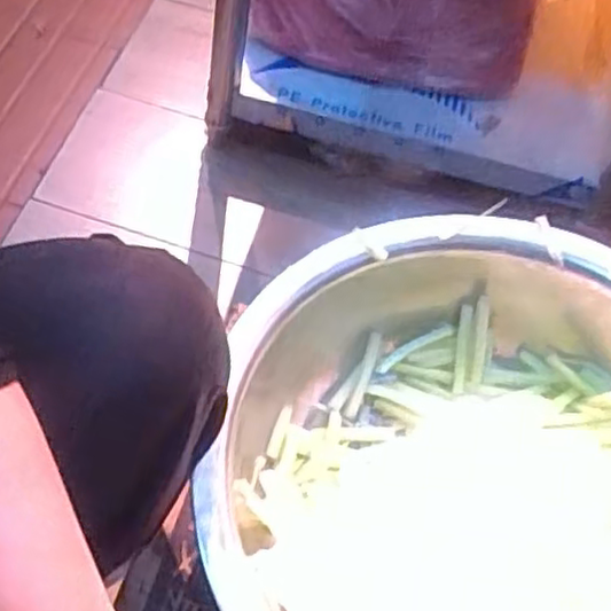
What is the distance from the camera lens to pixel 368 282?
1.770 ft

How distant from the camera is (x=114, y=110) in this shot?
1.019 metres

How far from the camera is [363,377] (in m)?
0.565

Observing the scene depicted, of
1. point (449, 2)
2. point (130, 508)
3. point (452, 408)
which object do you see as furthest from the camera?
point (449, 2)

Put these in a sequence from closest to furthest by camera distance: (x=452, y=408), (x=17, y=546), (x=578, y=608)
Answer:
(x=17, y=546)
(x=578, y=608)
(x=452, y=408)

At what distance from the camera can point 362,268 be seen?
1.710 feet

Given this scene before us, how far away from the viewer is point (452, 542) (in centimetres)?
52.5

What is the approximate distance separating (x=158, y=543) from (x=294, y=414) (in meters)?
0.124

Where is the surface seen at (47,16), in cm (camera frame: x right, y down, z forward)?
(-36.9, -41.2, 109.9)

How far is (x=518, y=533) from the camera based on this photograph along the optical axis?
0.525 m

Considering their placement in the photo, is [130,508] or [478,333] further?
[478,333]

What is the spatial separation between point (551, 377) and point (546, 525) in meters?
0.101

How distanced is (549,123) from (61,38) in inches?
25.32

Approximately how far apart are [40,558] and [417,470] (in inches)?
12.47

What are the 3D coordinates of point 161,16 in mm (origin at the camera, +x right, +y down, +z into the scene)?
(-207, -409, 1114)

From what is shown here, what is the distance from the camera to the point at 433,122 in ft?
3.169

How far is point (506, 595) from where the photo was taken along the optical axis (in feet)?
1.655

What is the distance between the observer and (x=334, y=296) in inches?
21.02

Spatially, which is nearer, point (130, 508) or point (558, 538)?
point (130, 508)

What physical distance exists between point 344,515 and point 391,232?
0.614ft

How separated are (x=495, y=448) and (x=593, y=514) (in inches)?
2.74

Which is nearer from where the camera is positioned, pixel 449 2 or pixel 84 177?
pixel 449 2

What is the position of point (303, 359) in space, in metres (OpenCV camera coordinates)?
(-0.003, 0.037, 0.536)
